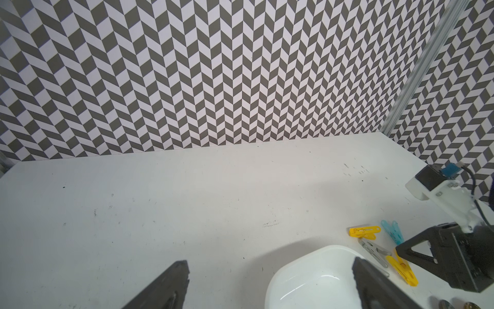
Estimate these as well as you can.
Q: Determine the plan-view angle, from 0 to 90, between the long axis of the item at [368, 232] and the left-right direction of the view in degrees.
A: 2°
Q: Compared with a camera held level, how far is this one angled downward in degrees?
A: 36°
